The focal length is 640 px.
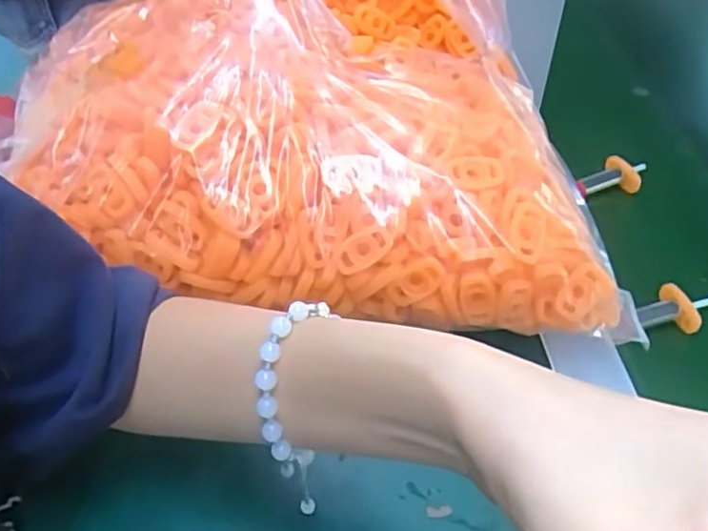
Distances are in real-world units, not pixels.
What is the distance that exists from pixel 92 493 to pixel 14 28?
1.593 feet

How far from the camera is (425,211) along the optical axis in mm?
337

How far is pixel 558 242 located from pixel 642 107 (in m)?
0.876

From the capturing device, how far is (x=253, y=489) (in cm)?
33.4

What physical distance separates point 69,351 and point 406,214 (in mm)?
177

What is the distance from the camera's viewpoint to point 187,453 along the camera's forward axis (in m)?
0.343

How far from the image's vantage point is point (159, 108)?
0.336 metres

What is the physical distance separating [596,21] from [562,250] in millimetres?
792

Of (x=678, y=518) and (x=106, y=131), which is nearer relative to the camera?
(x=678, y=518)

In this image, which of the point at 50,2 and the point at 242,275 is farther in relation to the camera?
the point at 50,2

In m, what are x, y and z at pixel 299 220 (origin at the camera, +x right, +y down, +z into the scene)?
(-0.029, -0.024, 0.336)

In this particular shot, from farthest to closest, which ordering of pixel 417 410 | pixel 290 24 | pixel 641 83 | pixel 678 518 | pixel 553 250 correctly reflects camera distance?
pixel 641 83, pixel 290 24, pixel 553 250, pixel 417 410, pixel 678 518

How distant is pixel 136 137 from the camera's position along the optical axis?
335mm

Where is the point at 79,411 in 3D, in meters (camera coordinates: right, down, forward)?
(-0.120, 0.064, 0.277)

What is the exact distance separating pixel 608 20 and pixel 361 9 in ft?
2.309

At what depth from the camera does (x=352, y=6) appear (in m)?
0.425

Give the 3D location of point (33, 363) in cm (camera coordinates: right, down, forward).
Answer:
(-14.0, 4.3, 27.6)

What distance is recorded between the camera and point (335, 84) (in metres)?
0.353

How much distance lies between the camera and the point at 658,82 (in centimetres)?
104.4

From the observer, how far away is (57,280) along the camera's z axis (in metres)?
0.267

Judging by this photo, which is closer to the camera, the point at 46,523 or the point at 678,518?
the point at 678,518

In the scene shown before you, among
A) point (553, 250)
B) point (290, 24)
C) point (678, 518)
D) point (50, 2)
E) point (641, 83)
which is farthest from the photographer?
point (641, 83)

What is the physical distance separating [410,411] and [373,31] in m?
0.294
